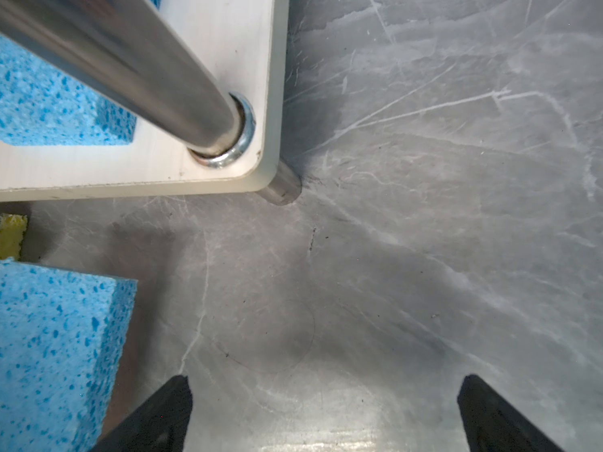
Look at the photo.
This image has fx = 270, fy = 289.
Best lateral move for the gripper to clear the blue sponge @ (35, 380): right.
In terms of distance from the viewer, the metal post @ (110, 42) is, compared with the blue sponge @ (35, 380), closer.
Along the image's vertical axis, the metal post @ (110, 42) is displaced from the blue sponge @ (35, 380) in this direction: up.
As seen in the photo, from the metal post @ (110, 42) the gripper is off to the right.
